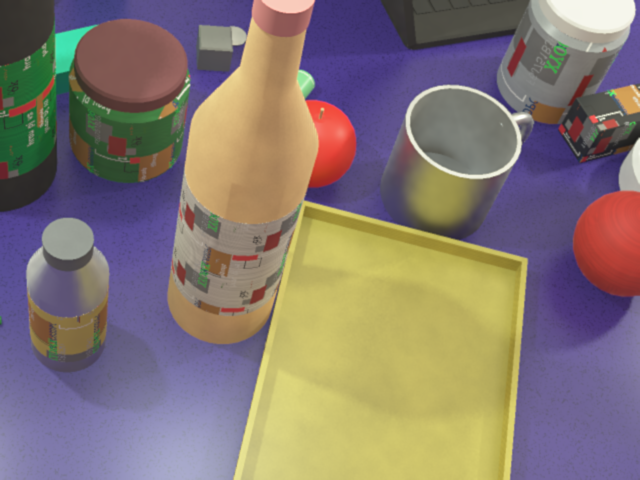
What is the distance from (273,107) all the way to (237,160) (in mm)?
39

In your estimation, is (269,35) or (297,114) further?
(297,114)

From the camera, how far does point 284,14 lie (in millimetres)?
545

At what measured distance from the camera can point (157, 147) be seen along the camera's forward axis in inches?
31.78

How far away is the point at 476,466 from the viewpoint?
0.756 meters

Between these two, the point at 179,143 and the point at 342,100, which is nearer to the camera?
the point at 179,143

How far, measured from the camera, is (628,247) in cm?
80.8

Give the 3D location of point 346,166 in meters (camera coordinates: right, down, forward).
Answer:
(0.020, -0.056, 0.840)

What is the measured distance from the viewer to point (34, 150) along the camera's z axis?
2.513 feet

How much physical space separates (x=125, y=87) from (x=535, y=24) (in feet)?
1.111

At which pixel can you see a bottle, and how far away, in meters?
(68, 297), 0.668 meters

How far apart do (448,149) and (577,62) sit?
0.406 feet

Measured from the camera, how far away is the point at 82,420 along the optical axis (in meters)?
0.725

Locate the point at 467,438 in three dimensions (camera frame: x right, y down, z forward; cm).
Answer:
(10.3, 13.8, 76.7)

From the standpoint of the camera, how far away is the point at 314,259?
2.713 feet

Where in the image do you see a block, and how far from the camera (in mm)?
(214, 48), 895 mm

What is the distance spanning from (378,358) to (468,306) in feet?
0.287

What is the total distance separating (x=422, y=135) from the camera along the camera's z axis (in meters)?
0.884

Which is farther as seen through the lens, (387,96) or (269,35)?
(387,96)
